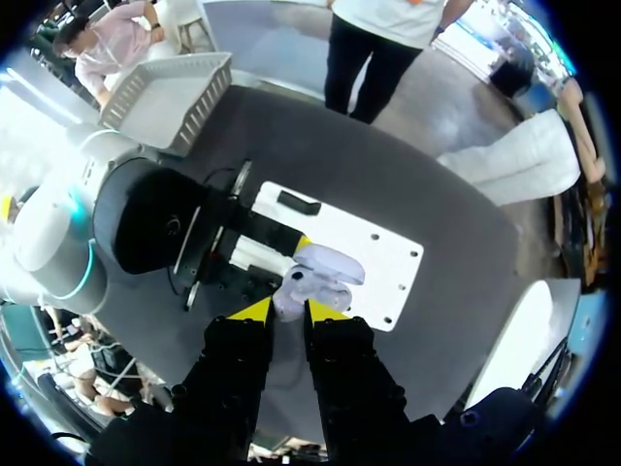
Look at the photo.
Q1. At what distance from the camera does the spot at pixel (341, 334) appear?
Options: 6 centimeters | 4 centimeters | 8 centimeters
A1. 8 centimeters

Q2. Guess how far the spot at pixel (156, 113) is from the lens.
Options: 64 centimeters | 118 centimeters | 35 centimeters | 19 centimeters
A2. 35 centimeters

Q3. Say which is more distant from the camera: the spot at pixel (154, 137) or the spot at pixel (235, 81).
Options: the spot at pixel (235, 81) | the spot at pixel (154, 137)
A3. the spot at pixel (235, 81)

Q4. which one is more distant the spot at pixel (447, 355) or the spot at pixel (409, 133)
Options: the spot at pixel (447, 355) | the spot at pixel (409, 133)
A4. the spot at pixel (409, 133)

